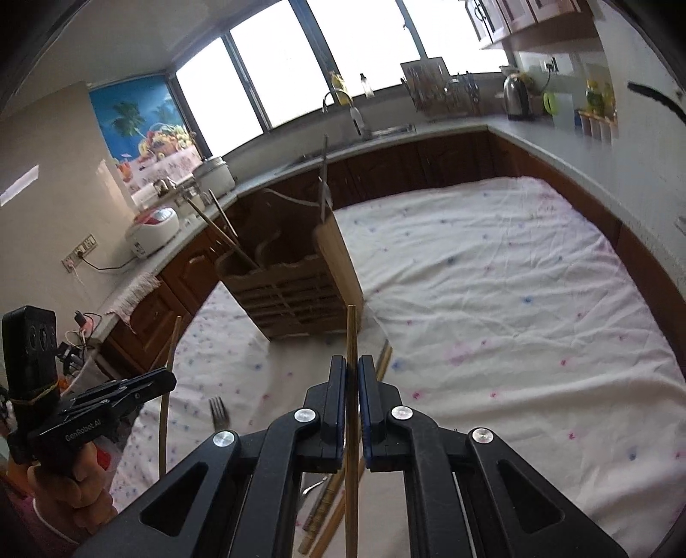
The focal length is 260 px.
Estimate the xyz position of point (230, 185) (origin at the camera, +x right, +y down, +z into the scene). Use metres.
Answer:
(-0.862, -0.794, 1.678)

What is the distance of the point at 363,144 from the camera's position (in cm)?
118.2

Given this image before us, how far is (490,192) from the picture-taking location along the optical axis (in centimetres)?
46.9

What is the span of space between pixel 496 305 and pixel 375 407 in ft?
0.85

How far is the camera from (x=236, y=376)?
0.34 metres

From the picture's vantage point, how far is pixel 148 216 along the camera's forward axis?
42.70 inches

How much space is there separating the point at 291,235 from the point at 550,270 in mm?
344

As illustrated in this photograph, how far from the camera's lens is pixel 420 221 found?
0.48m

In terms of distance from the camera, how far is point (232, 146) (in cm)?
190.7

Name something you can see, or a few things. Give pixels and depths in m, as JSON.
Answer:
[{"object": "holder", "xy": [287, 292], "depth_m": 0.301}, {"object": "fork", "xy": [219, 412], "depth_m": 0.287}]

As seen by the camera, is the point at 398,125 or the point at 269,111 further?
the point at 269,111

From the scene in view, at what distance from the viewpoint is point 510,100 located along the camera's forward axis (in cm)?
82.6

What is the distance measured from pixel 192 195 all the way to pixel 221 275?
4.880 feet

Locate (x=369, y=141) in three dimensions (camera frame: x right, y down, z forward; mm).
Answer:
(115, -835, 1270)

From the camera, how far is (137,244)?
1.10 meters

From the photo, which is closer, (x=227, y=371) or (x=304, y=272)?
(x=304, y=272)

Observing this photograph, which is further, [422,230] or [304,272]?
[422,230]

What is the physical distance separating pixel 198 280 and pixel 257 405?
1076mm
